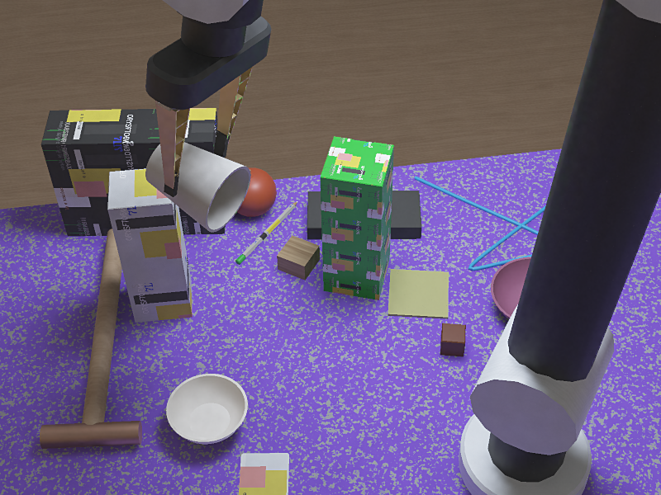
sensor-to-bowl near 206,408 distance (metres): 1.24
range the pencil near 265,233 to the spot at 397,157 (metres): 1.15
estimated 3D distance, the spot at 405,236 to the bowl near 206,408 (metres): 0.36
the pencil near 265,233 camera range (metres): 1.42
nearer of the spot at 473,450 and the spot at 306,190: spot at 473,450
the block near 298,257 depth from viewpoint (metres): 1.37
